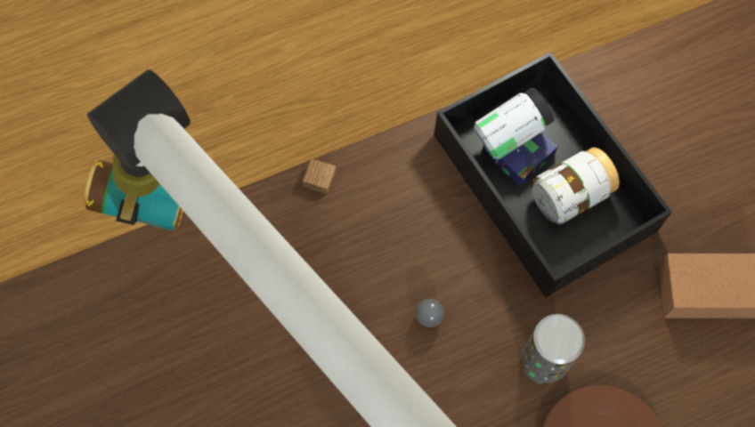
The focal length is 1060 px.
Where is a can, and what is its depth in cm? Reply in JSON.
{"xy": [552, 349], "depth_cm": 135.5}
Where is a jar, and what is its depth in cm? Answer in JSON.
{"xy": [514, 123], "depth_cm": 150.1}
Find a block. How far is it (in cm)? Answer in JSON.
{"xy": [319, 176], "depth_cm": 155.3}
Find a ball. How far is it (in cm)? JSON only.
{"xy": [429, 312], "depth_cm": 145.7}
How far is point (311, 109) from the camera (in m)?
2.404
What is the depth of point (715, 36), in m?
1.682
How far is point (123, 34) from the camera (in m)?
2.468
